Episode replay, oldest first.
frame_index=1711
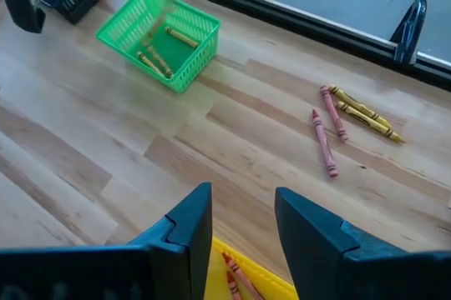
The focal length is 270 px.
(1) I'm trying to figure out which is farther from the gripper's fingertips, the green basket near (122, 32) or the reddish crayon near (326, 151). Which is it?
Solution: The green basket
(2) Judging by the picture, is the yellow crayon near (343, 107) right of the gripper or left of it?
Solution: Right
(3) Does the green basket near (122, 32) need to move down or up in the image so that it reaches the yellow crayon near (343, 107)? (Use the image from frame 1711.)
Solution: Down
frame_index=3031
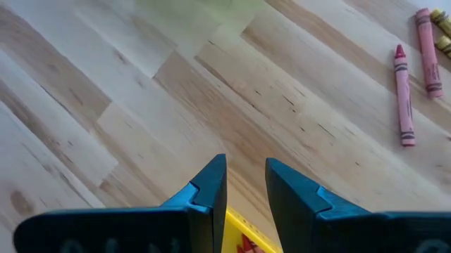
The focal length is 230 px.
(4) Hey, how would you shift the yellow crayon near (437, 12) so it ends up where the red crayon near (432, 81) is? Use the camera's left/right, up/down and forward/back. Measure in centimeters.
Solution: 0.6 cm to the left, then 6.1 cm down, then 0.3 cm back
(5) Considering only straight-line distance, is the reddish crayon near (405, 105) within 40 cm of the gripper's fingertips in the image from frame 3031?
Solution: Yep
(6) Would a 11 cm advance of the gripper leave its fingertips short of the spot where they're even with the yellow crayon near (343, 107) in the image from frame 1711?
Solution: Yep
